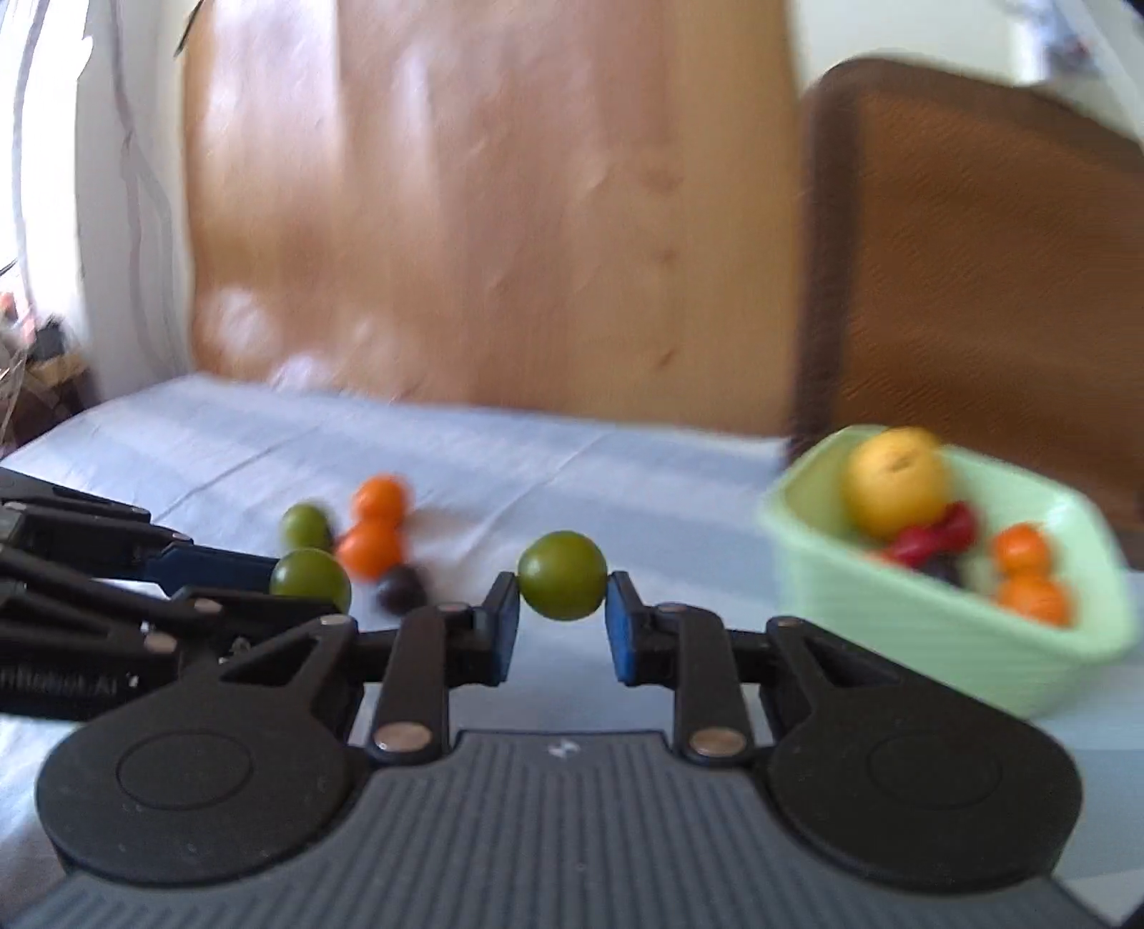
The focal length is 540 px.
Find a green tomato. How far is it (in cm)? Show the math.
Location: (562, 572)
Endpoints: (518, 575), (606, 575)
Size in the image = 606 - 518 = 88 px
Real size: about 2.4 cm
Distance = focal length * real size / size in the image = 540 * 2.4 / 88 = 14.7 cm
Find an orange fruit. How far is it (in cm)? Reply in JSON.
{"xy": [371, 547], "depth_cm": 23.4}
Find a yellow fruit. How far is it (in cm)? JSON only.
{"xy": [895, 482], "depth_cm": 23.6}
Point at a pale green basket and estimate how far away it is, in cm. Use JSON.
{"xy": [939, 630], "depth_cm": 14.8}
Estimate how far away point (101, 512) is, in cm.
12.5
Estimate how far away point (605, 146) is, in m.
0.355
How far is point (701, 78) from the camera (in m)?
0.303
